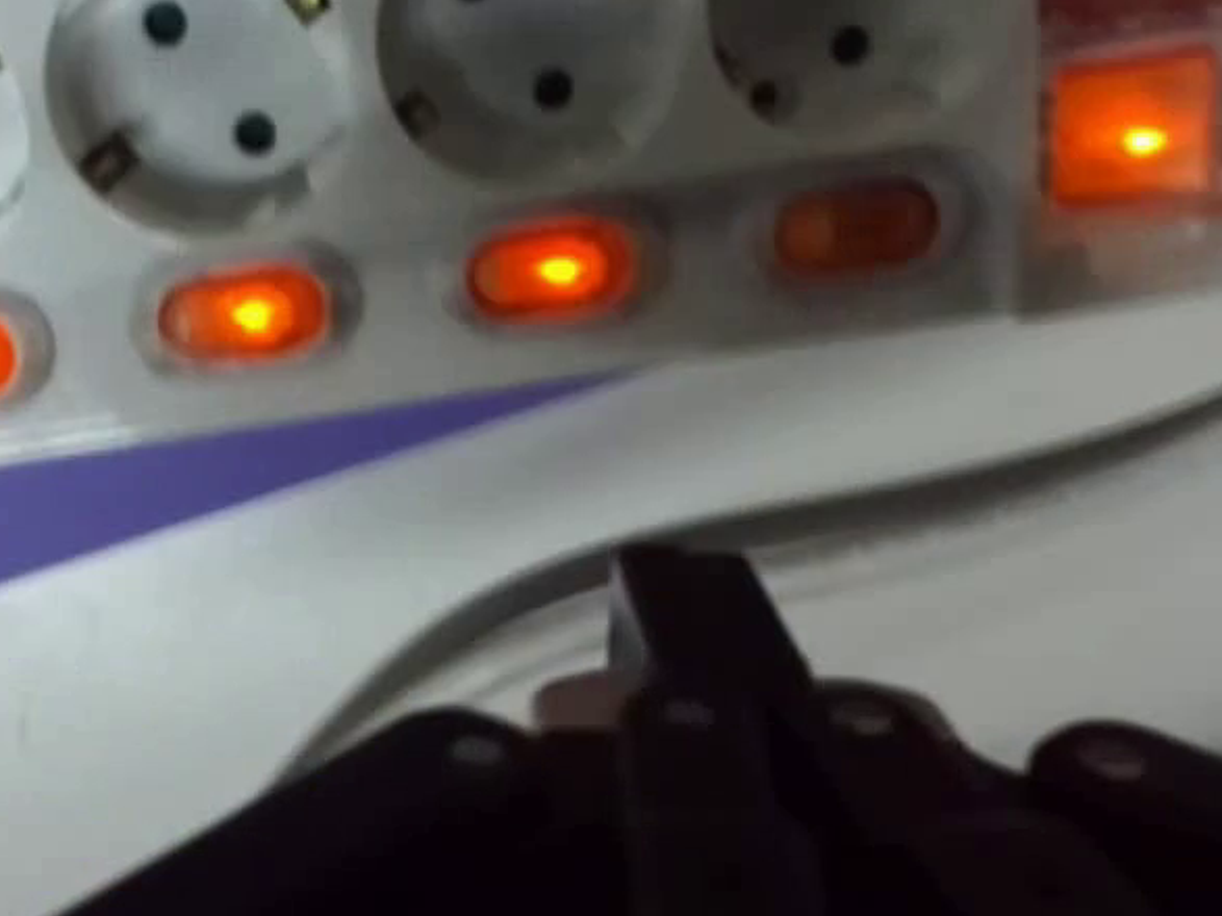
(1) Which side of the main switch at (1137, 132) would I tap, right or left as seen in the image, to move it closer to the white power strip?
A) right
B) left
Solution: A
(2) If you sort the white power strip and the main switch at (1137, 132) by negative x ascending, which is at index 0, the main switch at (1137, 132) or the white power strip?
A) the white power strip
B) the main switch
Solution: B
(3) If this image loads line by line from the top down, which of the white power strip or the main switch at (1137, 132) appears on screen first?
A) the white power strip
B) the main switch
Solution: B
